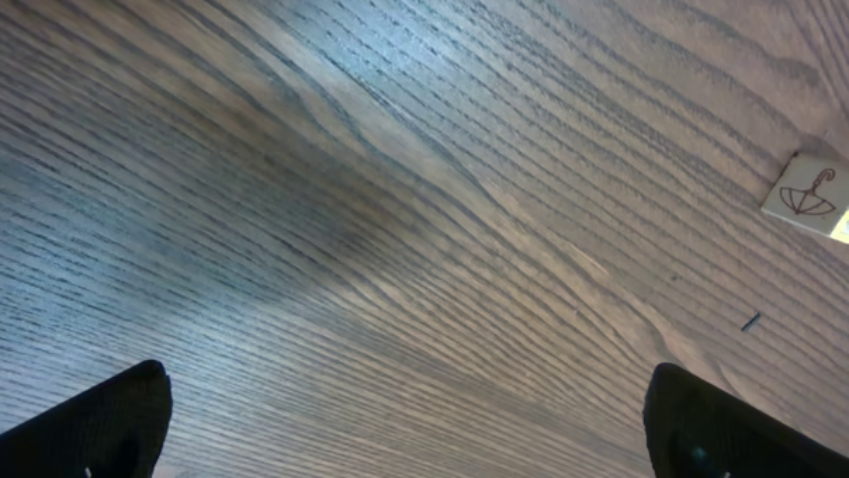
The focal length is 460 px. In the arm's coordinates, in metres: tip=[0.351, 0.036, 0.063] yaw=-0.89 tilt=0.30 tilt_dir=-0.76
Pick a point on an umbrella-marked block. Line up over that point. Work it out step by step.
Umbrella-marked block: at (807, 201)
Spot straight below the gripper: (337, 239)
Offset right in the picture ≈ 0.206 m
Offset up in the picture ≈ 0.000 m
Picture right, in the arm's axes = (cos(yaw), sin(yaw)) = (cos(-0.89), sin(-0.89)) = (0.629, -0.777)
Picture up, in the arm's axes = (-sin(yaw), cos(yaw)) = (0.777, 0.629)
Move = offset right · picture right + offset up · picture up = 0.206 · (0.629, -0.777) + 0.000 · (0.777, 0.629) = (0.130, -0.160) m
Goal = tip + move = (0.351, 0.036) + (0.130, -0.160) = (0.481, -0.124) m
Length of the move = √(0.130² + (-0.160)²) = 0.206 m
Lined up before the move (within 0.02 m)? 0.206 ≥ 0.02, so no
